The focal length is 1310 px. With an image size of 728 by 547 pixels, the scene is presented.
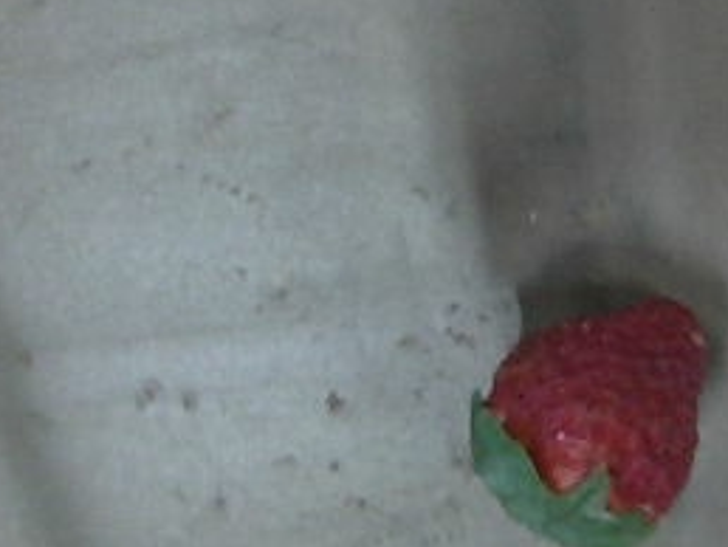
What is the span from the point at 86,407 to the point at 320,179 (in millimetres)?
52

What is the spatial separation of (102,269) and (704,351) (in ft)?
0.292

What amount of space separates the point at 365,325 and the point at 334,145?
28 mm

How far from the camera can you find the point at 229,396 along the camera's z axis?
20.6 cm

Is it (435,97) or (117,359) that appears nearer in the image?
(435,97)

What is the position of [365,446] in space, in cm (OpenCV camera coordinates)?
(0.1, 2.6, 20.6)

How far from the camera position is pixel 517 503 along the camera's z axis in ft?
0.580

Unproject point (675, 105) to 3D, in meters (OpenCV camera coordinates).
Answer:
(0.043, -0.023, 0.179)

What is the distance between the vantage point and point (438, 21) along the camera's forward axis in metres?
0.180

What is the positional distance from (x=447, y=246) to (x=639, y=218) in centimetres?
2.8

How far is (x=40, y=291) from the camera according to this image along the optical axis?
0.204 m

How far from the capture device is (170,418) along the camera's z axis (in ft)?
0.685

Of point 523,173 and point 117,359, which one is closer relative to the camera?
point 523,173

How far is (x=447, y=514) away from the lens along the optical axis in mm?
208

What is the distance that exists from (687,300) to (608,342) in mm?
18

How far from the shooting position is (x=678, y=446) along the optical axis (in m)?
0.174

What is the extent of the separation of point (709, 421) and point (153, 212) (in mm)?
88

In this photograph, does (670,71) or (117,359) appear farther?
(117,359)

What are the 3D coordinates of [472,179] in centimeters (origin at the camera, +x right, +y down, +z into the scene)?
(1.5, -1.3, 18.8)

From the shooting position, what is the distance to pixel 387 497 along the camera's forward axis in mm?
208

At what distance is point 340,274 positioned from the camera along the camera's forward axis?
0.644 ft
